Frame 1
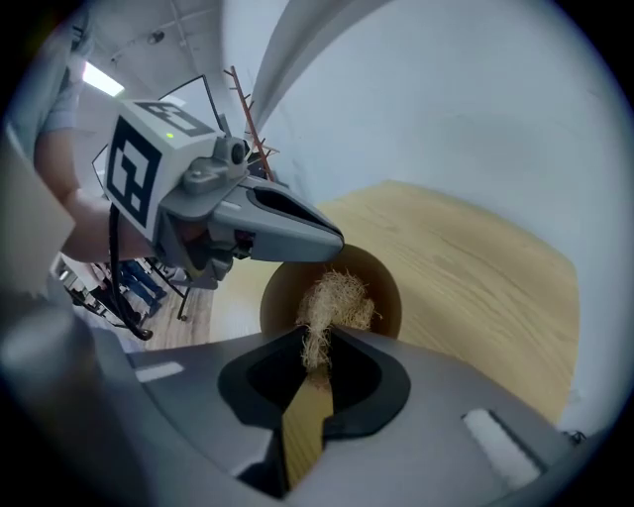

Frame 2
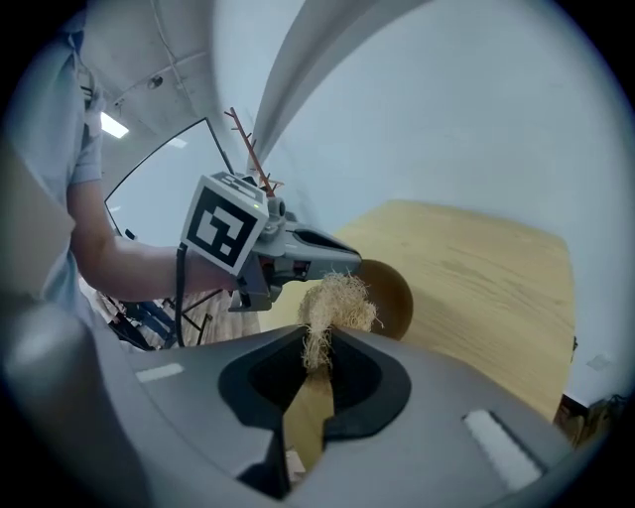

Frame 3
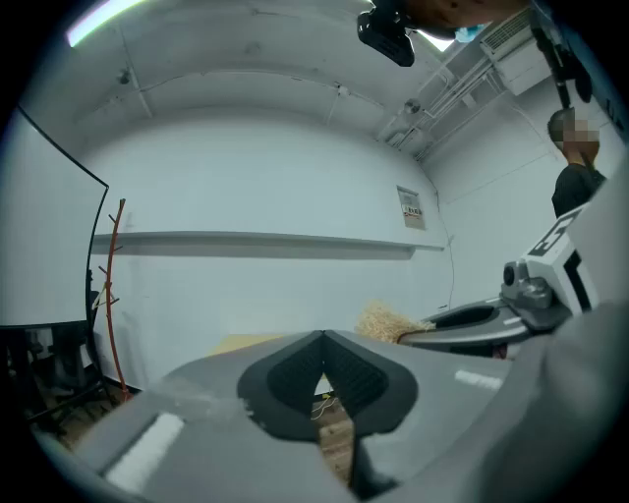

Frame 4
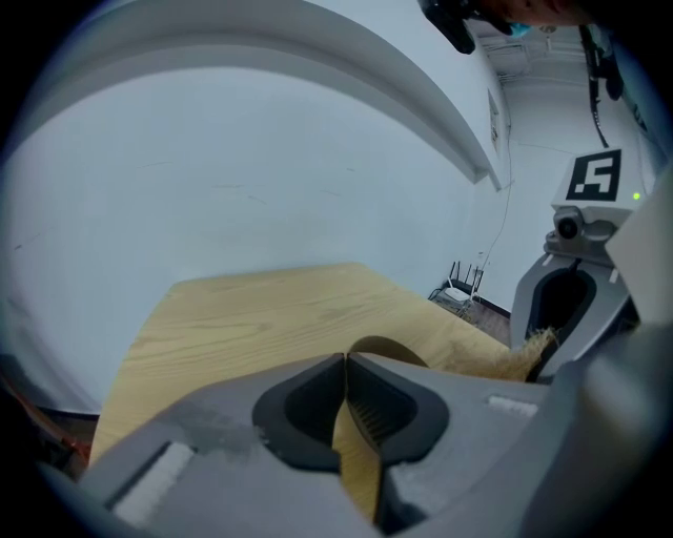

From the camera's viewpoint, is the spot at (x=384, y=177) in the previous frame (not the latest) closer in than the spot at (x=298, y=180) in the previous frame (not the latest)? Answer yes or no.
no
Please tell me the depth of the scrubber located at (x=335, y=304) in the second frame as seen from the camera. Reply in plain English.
Depth: 12.0 centimetres.
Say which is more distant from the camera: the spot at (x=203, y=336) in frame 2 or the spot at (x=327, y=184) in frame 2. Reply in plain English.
The spot at (x=203, y=336) in frame 2.
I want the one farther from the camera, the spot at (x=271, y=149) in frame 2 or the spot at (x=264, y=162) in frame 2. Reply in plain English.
Probably the spot at (x=264, y=162) in frame 2.
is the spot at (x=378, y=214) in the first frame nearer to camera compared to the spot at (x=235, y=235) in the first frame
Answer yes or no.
no
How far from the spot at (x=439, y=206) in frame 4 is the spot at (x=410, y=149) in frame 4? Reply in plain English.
Straight line: 39.0 centimetres.
